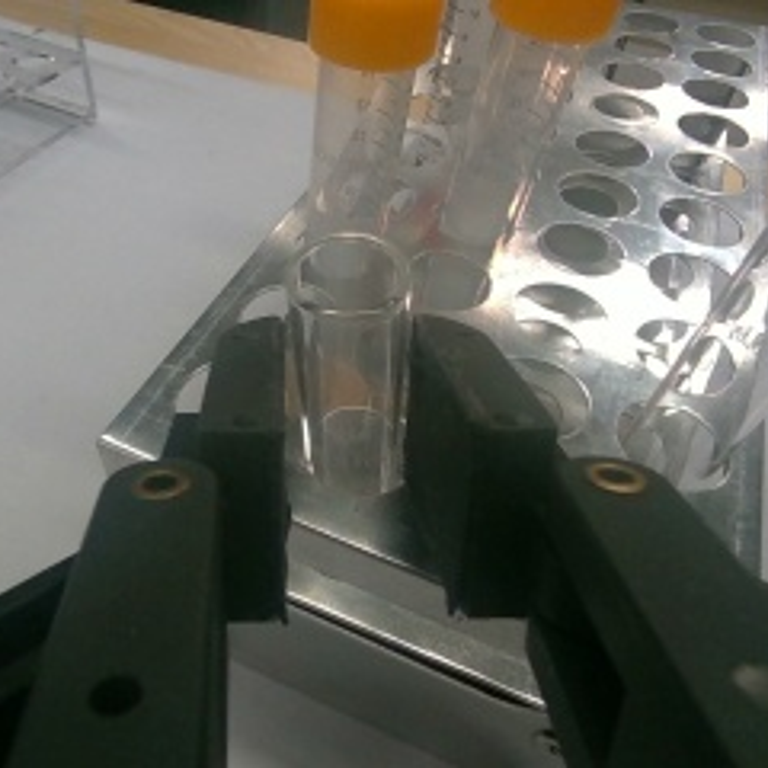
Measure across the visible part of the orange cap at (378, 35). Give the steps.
Actual size ≈ 2.0 cm
Endpoints: (312, 35), (436, 35)
Size in pixels = 436 − 312 = 124 px
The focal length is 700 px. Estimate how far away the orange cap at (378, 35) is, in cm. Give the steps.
Distance from the camera = focal length × actual size / size in pixels = 700 × 2.0 / 124 = 11.3 cm
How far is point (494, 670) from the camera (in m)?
0.12
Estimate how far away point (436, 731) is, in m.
0.14
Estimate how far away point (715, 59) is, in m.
0.22
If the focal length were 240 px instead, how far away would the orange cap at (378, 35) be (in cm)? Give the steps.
Distance from the camera = focal length × actual size / size in pixels = 240 × 2.0 / 124 = 3.9 cm
